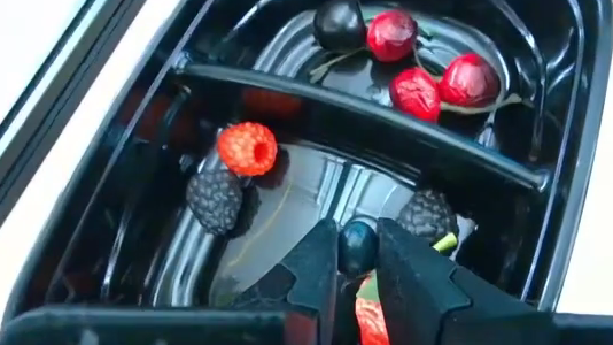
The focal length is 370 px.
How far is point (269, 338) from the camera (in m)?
0.03
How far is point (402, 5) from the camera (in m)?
0.17
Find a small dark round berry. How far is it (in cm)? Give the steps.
Location: (356, 242)
Opposite edges: (358, 221), (358, 276)
Span in pixels = 276 - 221 = 55 px
Actual span ≈ 1.5 cm
Distance from the camera = focal length × actual span / span in pixels = 370 × 1.5 / 55 = 10.1 cm
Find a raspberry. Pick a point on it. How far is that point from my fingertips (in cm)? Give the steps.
Where the fingertips would meet: at (356, 237), depth ≈ 11.0 cm
Raspberry: at (247, 147), depth ≈ 15.5 cm
Ahead = object depth - fingertip depth = 15.5 - 11.0 = 4.5 cm
Right of the fingertips ≈ -4.1 cm
Down from the fingertips ≈ -2.9 cm
Total distance = √(ahead² + right² + down²) = √(4.5² + (-4.1)² + (-2.9)²) = 6.7 cm
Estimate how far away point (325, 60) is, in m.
0.18
